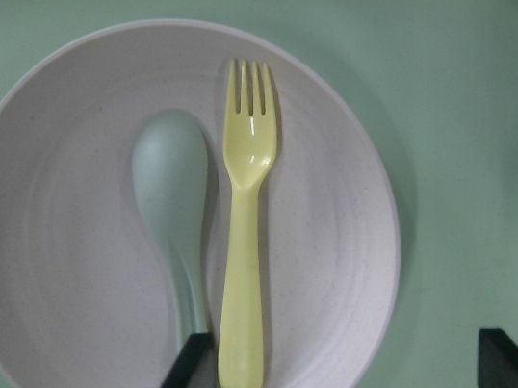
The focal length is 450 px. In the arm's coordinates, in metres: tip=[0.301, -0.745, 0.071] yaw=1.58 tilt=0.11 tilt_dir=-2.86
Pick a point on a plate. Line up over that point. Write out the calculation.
Plate: pixel (337, 237)
Where the gripper would land: (339, 300)
Offset right in the image ≈ 0.000 m
Offset up in the image ≈ 0.030 m
Image right, in the arm's axes = (cos(yaw), sin(yaw)) = (cos(1.58), sin(1.58)) = (-0.009, 1.000)
Image up, in the arm's axes = (-sin(yaw), cos(yaw)) = (-1.000, -0.009)
Move = offset right * image right + offset up * image up = 0.000 * (-0.009, 1.000) + 0.030 * (-1.000, -0.009) = (-0.030, 0.000) m
Target = tip + move = (0.301, -0.745) + (-0.030, 0.000) = (0.271, -0.745) m
Length of the move = sqrt((-0.030)^2 + 0.000^2) = 0.030 m
Lined up before moving (within 0.02 m)? 0.030 >= 0.02, so no
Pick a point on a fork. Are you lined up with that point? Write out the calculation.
Fork: pixel (243, 266)
Where the gripper would land: (339, 300)
Offset right in the image ≈ -0.045 m
Offset up in the image ≈ 0.018 m
Image right, in the arm's axes = (cos(yaw), sin(yaw)) = (cos(1.58), sin(1.58)) = (-0.009, 1.000)
Image up, in the arm's axes = (-sin(yaw), cos(yaw)) = (-1.000, -0.009)
Move = offset right * image right + offset up * image up = -0.045 * (-0.009, 1.000) + 0.018 * (-1.000, -0.009) = (-0.018, -0.045) m
Target = tip + move = (0.301, -0.745) + (-0.018, -0.045) = (0.283, -0.790) m
Length of the move = sqrt((-0.018)^2 + (-0.045)^2) = 0.048 m
Lined up (within 0.02 m)? 0.048 >= 0.02, so no
